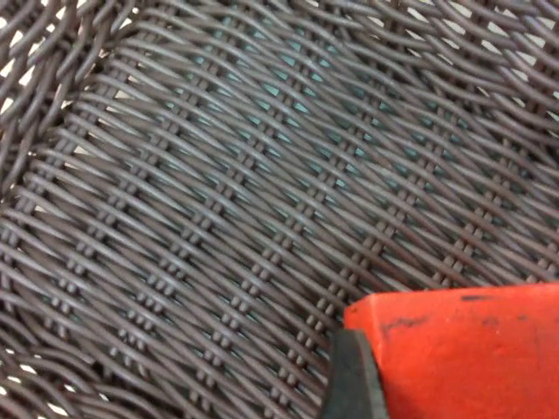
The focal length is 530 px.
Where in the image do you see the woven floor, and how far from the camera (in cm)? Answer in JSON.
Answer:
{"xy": [218, 174], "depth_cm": 15.9}

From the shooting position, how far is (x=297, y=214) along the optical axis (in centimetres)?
15.5

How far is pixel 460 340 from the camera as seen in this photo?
9.9 cm

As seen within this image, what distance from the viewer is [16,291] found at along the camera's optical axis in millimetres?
157

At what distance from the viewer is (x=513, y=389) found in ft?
0.316

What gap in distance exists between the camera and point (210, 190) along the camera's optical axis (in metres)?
0.158

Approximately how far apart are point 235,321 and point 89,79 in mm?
86

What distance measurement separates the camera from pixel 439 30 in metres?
0.149

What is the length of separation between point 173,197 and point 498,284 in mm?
97

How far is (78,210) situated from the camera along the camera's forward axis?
15.9 centimetres

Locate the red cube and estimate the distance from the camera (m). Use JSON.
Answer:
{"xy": [463, 348], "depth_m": 0.098}

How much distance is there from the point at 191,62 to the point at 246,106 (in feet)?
0.075

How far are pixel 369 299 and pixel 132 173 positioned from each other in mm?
89

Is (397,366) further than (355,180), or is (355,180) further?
(355,180)

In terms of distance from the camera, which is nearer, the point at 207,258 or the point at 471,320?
the point at 471,320

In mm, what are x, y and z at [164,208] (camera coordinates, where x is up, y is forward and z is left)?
(5, 159, 34)

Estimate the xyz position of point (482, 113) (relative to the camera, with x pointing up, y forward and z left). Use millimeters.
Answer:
(33, 158, -60)

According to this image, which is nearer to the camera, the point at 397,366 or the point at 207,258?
the point at 397,366

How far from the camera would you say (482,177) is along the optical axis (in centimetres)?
15.5
